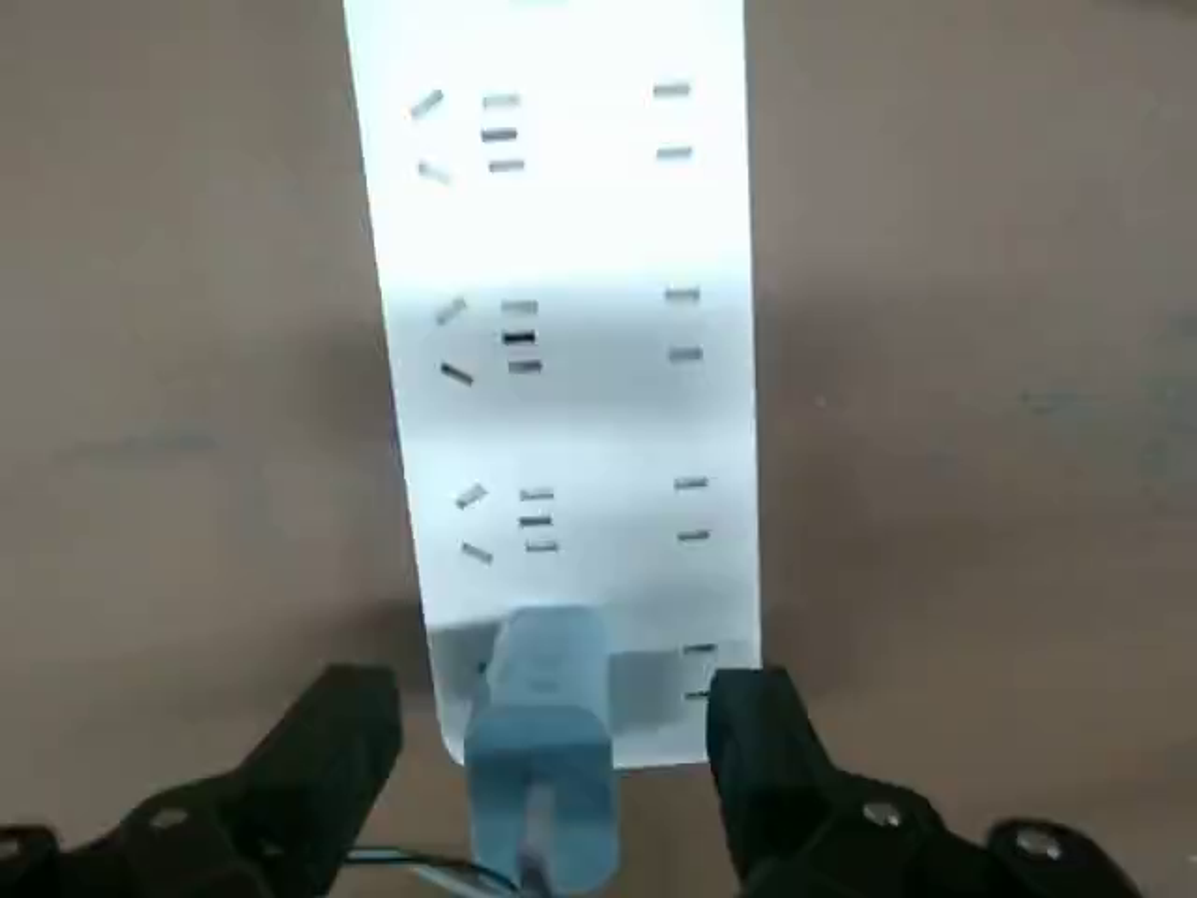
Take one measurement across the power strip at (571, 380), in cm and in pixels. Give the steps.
Real span ≈ 7.9 cm
Edge pixels: (394, 387), (753, 373)
Span in the image = sqrt((753 - 394)^2 + (387 - 373)^2) = 359 px
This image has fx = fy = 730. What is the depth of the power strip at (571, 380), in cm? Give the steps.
Depth = focal length * real span / span in the image = 730 * 7.9 / 359 = 16.1 cm
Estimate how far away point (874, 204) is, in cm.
17.4
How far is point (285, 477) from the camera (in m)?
0.184
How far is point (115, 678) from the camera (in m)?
0.195
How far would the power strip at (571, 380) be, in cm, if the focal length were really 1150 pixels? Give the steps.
Depth = focal length * real span / span in the image = 1150 * 7.9 / 359 = 25.3 cm
